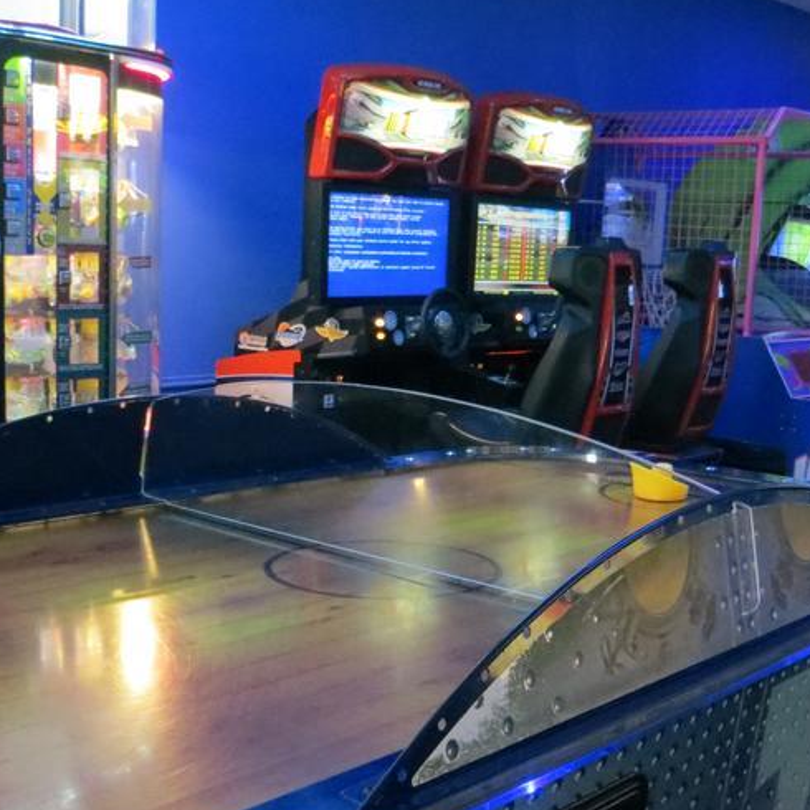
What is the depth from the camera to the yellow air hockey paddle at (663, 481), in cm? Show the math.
Edges: (630, 481), (688, 486)
Actual size across the line of sight ≈ 9.8 cm
Size in pixels = sqrt((688 - 630)^2 + (486 - 481)^2) = 58 px
Focal length ≈ 1260 px
Distance from the camera = focal length * actual size / size in pixels = 1260 * 9.8 / 58 = 212.9 cm
